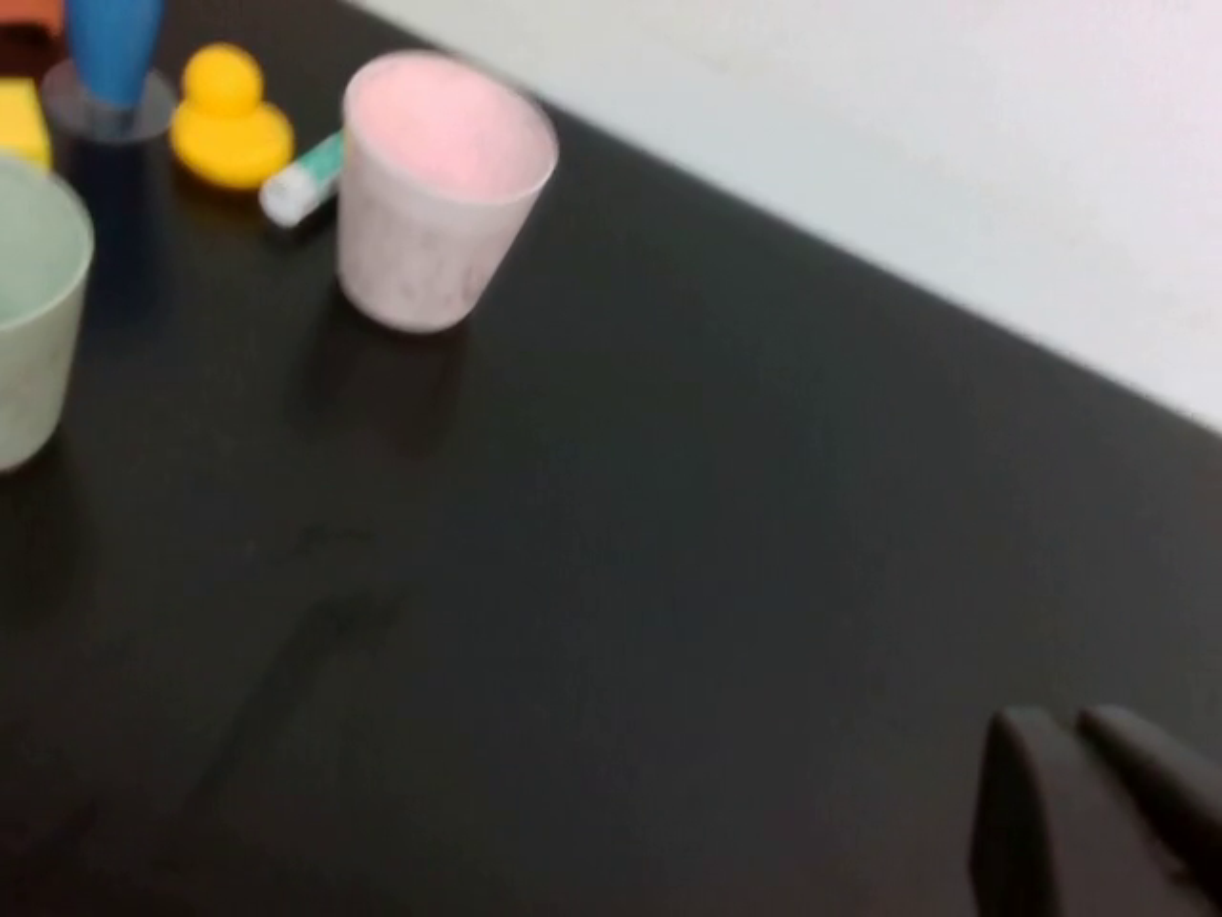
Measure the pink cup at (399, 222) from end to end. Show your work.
Real span ~ 10.8 cm
Opposite edges: (354, 303), (481, 75)
Span in pixels = sqrt((481 - 354)**2 + (303 - 75)**2) = 261 px
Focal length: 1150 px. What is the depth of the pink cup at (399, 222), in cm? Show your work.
Distance = focal length * real span / span in pixels = 1150 * 10.8 / 261 = 47.6 cm
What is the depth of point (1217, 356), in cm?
65.2
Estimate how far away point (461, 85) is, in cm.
47.9
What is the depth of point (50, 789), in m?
0.336
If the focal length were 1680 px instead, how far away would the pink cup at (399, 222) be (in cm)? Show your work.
Distance = focal length * real span / span in pixels = 1680 * 10.8 / 261 = 69.5 cm
